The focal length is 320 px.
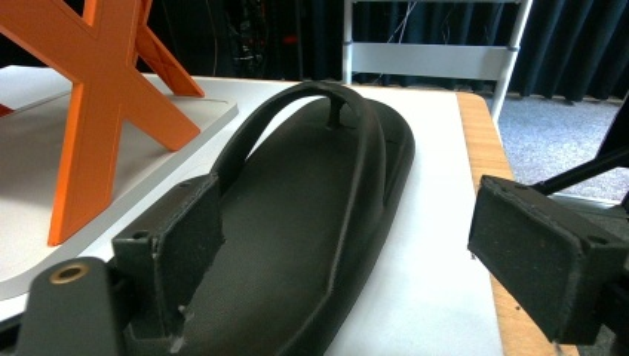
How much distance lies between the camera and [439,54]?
1.516m

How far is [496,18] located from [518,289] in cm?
211.7

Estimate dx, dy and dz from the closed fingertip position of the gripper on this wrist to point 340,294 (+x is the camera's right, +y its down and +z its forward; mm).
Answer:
(3, 44, 26)

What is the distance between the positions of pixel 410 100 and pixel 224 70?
153.3cm

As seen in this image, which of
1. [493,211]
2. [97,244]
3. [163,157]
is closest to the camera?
[493,211]

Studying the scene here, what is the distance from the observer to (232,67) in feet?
5.629

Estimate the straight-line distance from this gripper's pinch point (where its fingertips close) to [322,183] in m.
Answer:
0.100

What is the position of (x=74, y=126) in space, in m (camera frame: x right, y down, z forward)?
(-0.133, -0.028, 0.178)

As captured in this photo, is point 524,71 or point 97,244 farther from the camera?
point 524,71

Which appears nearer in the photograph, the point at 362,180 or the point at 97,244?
the point at 362,180

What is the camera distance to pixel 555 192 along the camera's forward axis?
44.67 inches

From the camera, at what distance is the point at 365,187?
16.7cm

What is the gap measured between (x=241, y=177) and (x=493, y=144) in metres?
0.252

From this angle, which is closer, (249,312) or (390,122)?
(249,312)

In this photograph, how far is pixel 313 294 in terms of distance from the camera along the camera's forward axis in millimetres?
140

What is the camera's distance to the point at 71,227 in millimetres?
184

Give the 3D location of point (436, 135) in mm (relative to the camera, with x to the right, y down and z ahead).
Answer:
(114, -39, 299)

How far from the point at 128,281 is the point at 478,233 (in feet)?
0.296

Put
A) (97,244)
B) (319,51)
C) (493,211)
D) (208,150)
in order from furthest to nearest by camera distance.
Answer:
1. (319,51)
2. (208,150)
3. (97,244)
4. (493,211)

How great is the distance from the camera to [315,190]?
205 millimetres

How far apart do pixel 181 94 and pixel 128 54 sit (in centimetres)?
17.0

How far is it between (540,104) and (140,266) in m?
2.366

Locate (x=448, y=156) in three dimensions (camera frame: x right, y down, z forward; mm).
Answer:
(112, -18, 268)

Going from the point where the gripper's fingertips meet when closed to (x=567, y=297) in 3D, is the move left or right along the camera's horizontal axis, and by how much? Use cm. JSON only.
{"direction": "right", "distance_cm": 4.3}

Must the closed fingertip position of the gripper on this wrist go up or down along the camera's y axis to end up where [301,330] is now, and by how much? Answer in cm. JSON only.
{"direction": "down", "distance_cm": 5.2}

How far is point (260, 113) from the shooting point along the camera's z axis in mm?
215

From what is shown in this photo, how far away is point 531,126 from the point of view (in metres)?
1.680
